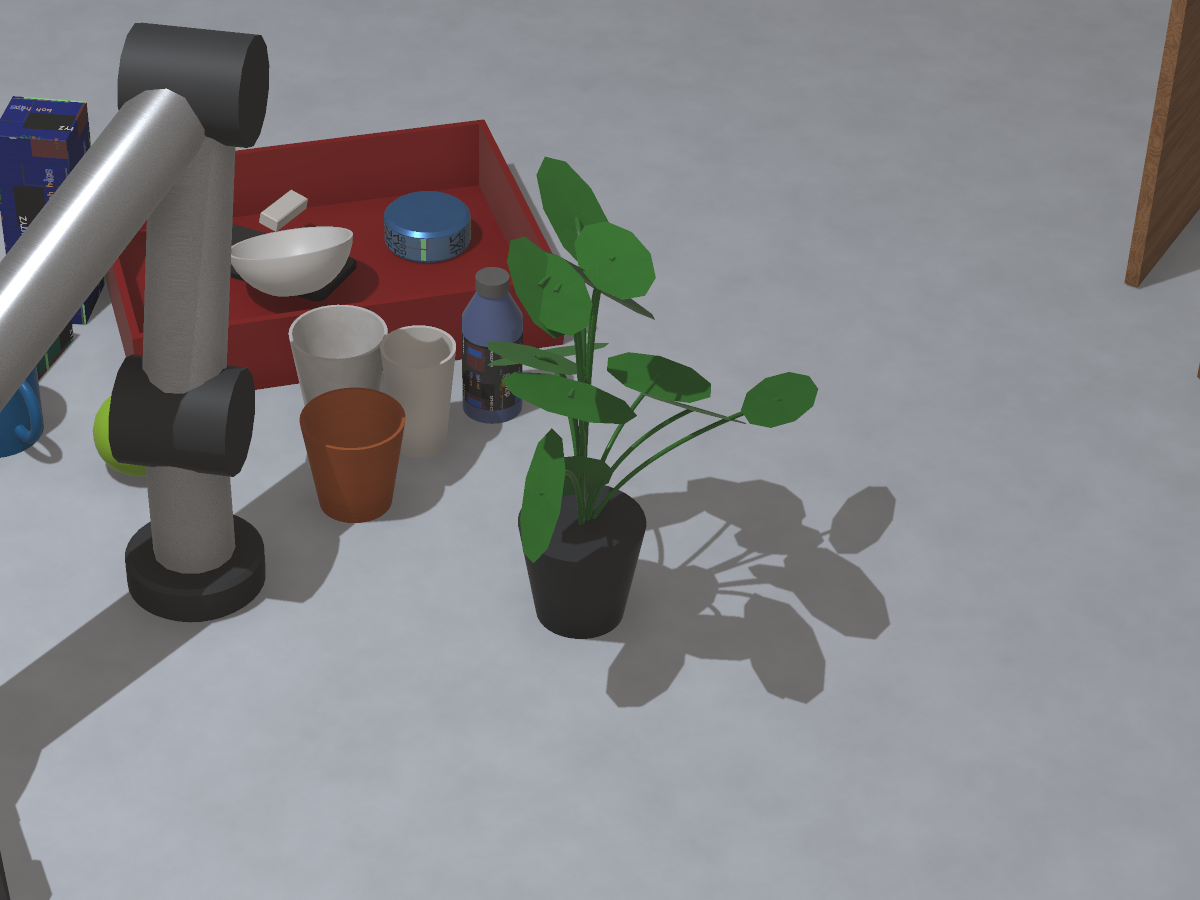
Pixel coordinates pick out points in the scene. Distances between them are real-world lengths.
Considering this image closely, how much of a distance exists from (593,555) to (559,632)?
94mm

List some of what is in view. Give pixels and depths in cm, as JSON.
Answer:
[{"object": "cup", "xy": [337, 349], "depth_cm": 243.2}]

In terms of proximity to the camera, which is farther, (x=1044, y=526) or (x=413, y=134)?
(x=413, y=134)

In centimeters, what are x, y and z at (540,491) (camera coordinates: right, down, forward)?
(-4.5, 3.2, 204.9)

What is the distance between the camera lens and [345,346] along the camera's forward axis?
2.431m

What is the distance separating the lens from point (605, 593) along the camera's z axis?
216.7 cm

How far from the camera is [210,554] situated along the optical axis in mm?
2196

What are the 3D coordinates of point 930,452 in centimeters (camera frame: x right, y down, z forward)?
(29.6, 0.2, 241.6)

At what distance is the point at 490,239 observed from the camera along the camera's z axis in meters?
2.675

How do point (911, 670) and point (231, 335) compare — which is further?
point (231, 335)

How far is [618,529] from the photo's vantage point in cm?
216.7

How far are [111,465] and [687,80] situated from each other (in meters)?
0.905

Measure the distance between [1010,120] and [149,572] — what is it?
45.59 inches

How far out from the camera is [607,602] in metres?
2.177

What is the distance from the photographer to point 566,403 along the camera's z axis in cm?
201.4

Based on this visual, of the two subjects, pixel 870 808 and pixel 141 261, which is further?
pixel 141 261

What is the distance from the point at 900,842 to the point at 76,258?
0.751 meters

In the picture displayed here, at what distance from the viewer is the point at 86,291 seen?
1990mm
